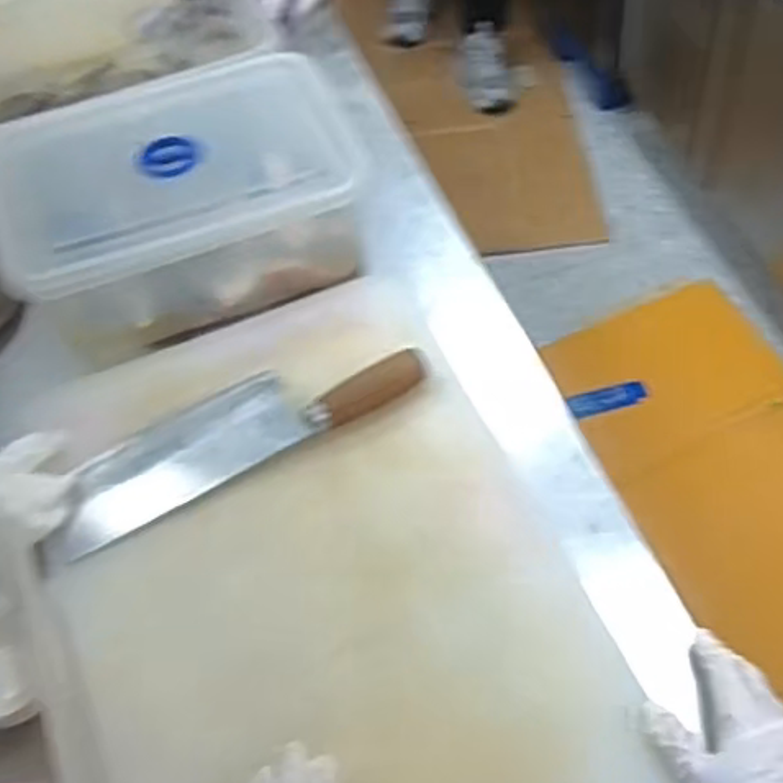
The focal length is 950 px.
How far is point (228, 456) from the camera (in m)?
0.731
